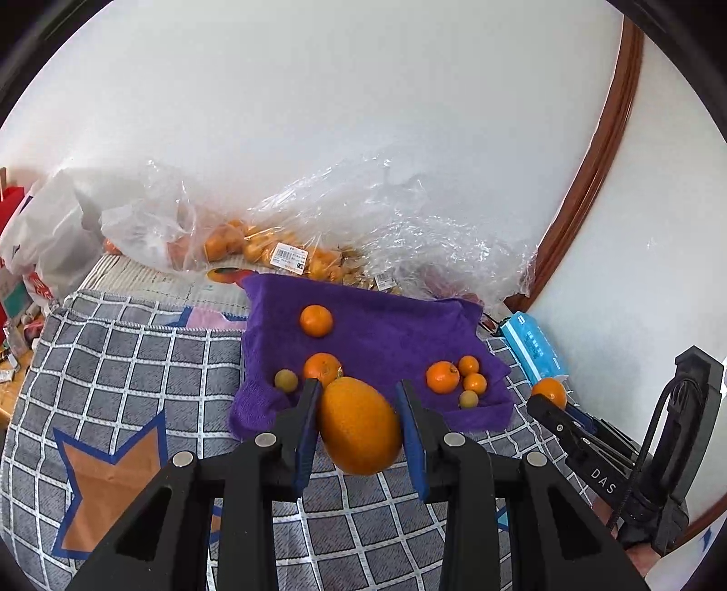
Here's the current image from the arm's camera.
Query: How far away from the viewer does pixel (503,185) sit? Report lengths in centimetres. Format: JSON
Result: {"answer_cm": 51.2}
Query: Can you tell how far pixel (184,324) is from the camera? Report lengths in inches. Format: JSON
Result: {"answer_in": 11.0}
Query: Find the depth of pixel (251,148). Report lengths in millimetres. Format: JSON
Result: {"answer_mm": 378}
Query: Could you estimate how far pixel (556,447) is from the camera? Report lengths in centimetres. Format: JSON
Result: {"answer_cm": 33.2}
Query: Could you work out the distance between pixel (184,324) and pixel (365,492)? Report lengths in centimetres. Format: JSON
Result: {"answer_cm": 26.5}
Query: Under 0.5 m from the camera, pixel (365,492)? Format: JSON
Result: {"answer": true}
